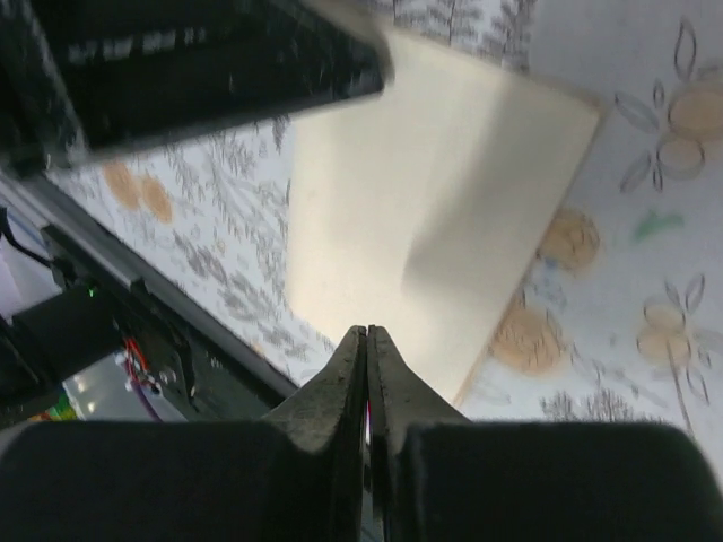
What depth would a depth sensor at the camera report for pixel (160, 67)? Use cm. Tell me briefly. The camera is separated from pixel (160, 67) by 12.0 centimeters.
what depth is pixel (542, 396) at
Use cm. Tell me briefly. The depth at pixel (542, 396) is 16.2 centimeters.
Where along the depth axis is pixel (164, 164), counting from the camera? Use cm. Tell me briefly. Looking through the camera, pixel (164, 164) is about 25.5 centimeters away.
